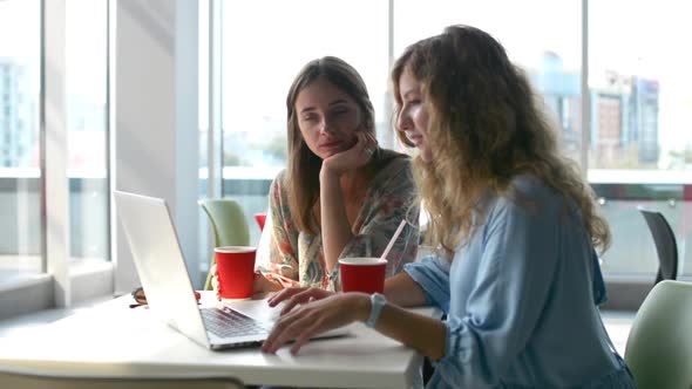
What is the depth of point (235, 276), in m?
1.674
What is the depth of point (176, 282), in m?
1.300
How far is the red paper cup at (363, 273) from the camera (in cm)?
151.8
